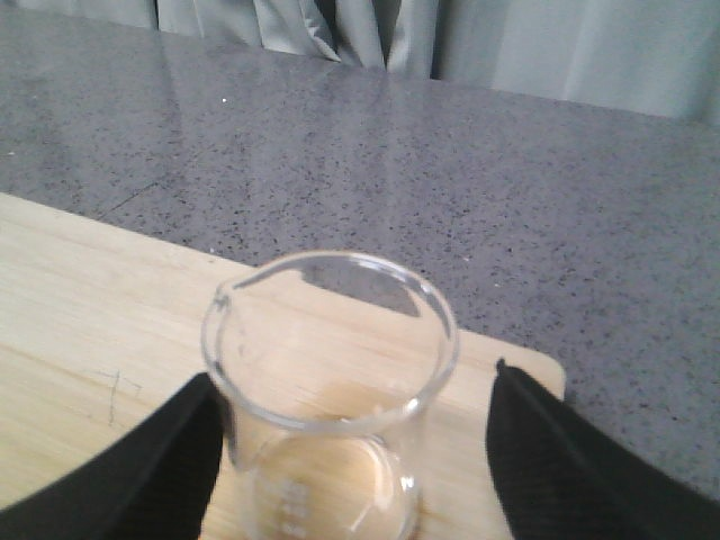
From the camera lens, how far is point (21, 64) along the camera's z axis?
453 mm

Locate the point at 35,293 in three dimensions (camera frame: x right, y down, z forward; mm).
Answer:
(-117, 13, 199)

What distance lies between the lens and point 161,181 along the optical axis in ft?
1.01

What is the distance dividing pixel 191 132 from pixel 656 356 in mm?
297

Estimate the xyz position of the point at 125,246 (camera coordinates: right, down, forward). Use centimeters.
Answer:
(-9.7, -0.4, 22.4)

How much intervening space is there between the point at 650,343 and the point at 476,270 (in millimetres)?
76

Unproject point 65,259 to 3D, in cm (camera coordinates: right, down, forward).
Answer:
(-11.6, 0.1, 21.5)

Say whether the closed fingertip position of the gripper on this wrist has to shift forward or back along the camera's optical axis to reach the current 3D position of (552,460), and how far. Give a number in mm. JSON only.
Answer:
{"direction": "back", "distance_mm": 33}

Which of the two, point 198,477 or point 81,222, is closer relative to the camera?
point 198,477

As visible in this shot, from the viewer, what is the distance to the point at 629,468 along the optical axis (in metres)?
0.08

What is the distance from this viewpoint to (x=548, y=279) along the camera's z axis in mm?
252

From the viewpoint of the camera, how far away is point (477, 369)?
0.592 feet

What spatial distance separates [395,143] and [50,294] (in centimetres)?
23.3

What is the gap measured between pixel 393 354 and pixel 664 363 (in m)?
0.11

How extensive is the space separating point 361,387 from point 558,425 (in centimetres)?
8.8

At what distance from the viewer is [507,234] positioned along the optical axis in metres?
0.28

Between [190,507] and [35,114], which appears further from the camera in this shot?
[35,114]

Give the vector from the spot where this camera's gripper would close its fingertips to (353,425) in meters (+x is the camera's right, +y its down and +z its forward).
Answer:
(-0.003, 0.014, 0.034)

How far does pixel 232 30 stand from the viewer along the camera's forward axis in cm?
53.2

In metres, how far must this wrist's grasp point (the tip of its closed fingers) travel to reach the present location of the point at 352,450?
0.04

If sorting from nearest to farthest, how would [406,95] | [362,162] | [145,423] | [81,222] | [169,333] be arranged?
[145,423] < [169,333] < [81,222] < [362,162] < [406,95]

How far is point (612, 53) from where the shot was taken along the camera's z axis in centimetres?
42.6

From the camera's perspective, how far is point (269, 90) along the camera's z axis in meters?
0.44

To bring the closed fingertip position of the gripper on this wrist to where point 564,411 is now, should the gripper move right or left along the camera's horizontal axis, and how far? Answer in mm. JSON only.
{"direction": "right", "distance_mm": 33}

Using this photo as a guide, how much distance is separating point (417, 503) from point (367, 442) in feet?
0.07

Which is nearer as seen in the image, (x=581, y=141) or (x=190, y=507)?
(x=190, y=507)

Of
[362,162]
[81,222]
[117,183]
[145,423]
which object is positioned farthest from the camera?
[362,162]
